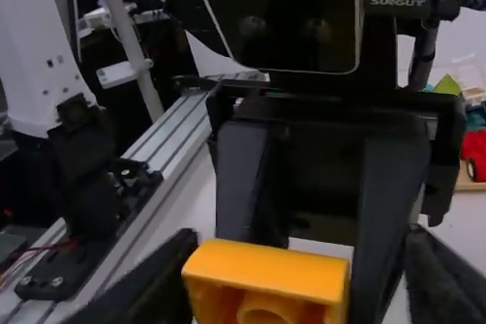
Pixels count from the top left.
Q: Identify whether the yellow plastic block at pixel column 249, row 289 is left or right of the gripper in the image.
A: Left.
